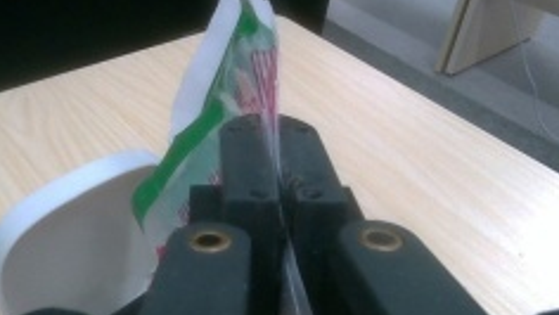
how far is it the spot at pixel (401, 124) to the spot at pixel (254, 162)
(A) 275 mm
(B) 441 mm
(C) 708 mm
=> B
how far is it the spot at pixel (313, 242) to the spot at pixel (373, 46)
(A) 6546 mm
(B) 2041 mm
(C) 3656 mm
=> B
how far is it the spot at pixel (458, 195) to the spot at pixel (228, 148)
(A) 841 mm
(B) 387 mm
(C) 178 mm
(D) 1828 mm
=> B
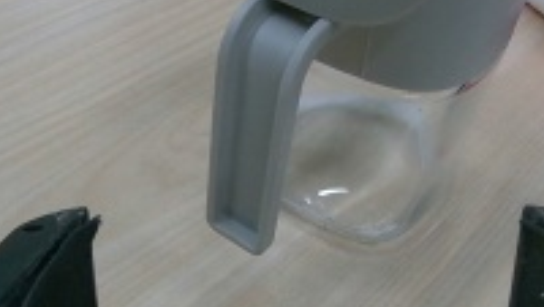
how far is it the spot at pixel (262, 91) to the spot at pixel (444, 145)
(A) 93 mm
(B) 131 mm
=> B
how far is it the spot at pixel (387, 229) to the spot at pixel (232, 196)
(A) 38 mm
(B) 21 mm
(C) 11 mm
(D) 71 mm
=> D
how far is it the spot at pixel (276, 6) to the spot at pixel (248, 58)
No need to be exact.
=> 14 mm
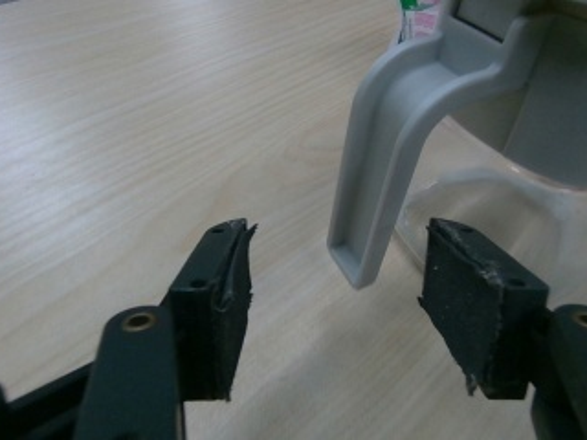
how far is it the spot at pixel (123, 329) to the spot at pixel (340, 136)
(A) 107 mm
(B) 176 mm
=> B
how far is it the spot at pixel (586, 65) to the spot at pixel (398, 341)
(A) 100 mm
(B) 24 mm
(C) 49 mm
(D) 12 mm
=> A
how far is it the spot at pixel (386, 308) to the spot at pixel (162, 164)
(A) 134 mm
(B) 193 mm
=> A
